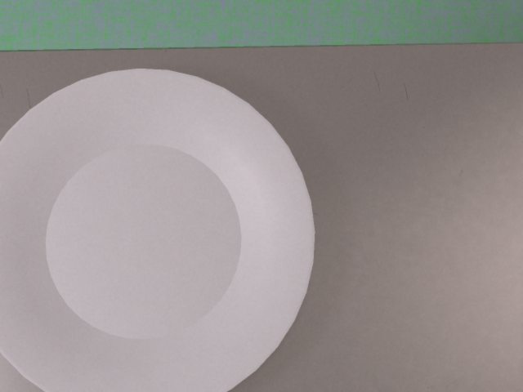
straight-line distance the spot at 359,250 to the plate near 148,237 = 6.3 inches
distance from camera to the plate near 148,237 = 24.9 inches
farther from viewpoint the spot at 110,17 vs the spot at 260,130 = The spot at 110,17
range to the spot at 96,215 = 25.0 inches
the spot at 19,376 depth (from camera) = 24.4 inches
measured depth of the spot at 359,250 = 25.0 inches
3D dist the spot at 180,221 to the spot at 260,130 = 3.6 inches
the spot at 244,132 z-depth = 24.9 inches
